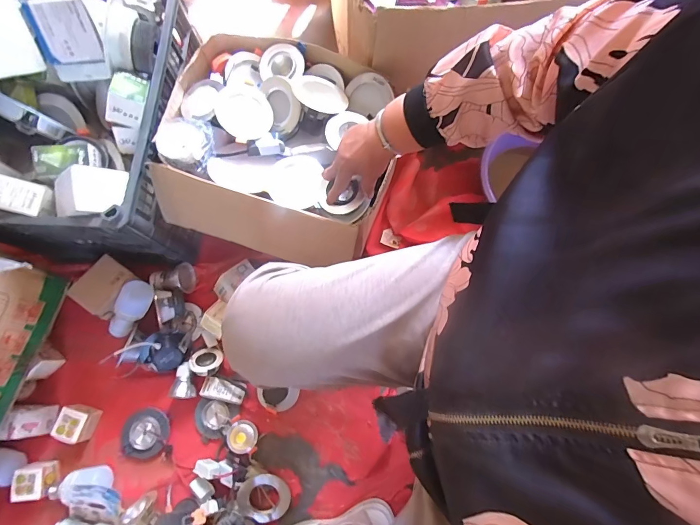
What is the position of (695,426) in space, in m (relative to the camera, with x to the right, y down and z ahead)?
(0.138, 0.065, 0.144)

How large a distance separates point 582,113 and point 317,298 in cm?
24.6

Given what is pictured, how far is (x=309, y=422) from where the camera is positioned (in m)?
0.760

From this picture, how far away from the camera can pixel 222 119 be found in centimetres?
62.0

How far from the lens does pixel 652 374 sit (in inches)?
6.23

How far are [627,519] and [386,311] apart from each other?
0.220m

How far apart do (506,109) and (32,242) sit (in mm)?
908

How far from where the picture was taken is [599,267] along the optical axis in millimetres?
194

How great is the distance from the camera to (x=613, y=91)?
0.211 meters

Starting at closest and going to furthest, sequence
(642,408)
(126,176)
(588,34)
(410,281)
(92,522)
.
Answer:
(642,408) < (588,34) < (410,281) < (126,176) < (92,522)

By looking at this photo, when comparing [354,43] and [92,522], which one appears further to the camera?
[92,522]

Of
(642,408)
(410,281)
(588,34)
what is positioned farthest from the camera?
(410,281)

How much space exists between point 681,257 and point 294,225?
499mm

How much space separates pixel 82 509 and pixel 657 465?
0.918m

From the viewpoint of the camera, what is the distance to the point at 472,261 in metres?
0.271

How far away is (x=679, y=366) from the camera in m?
0.151

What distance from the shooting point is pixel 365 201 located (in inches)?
22.91

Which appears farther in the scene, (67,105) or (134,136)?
(67,105)

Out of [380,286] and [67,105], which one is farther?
[67,105]

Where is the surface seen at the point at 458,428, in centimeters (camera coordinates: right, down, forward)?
(6.8, 10.3, 22.5)

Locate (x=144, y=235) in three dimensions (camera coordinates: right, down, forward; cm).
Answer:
(-35.7, -4.8, 62.5)

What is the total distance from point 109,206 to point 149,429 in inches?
17.96

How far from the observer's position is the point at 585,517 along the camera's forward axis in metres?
0.176
